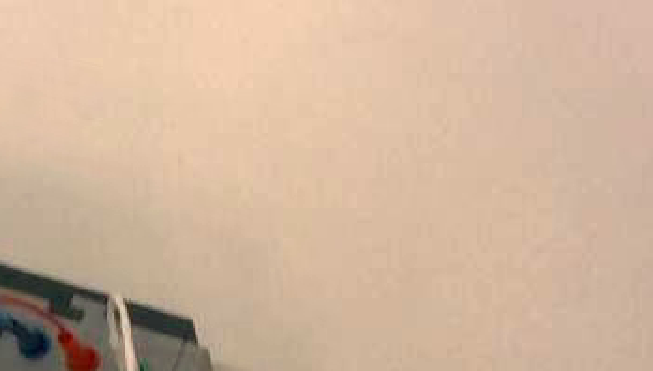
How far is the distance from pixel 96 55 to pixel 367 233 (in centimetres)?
20.6

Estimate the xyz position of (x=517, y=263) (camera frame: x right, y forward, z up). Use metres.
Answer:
(0.096, 0.434, -0.041)

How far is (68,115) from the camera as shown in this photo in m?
0.472

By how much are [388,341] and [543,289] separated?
3.28 inches

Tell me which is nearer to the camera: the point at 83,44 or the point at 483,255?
the point at 483,255

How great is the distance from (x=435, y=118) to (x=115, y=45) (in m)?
0.201

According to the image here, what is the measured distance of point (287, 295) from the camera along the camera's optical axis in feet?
1.375

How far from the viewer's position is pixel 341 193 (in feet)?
1.479

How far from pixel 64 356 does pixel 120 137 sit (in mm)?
185

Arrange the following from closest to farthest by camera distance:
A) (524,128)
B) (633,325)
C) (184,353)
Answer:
(184,353) < (633,325) < (524,128)

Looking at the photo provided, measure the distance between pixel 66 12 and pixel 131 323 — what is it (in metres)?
0.274

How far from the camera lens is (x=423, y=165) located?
462 mm

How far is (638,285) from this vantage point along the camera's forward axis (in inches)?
16.91

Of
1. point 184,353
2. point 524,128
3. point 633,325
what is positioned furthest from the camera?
point 524,128

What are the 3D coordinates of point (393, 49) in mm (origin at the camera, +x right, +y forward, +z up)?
(37, 502, 80)

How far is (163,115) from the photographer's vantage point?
0.474 metres

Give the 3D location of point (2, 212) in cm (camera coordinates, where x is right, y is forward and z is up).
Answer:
(-18.6, 43.7, -1.4)

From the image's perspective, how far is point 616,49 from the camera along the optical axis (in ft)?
1.656

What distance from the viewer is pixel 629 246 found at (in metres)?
0.441

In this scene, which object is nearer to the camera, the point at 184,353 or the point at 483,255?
the point at 184,353

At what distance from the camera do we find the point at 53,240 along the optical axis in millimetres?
429

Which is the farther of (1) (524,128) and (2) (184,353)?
(1) (524,128)

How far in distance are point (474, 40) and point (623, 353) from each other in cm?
20.0
